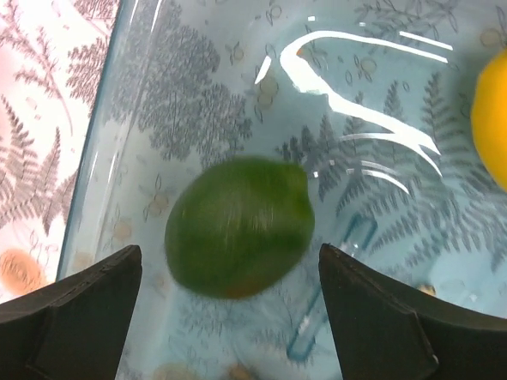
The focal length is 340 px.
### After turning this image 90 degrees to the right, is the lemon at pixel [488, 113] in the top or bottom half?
Bottom.

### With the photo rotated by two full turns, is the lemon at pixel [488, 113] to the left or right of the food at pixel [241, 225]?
Right.

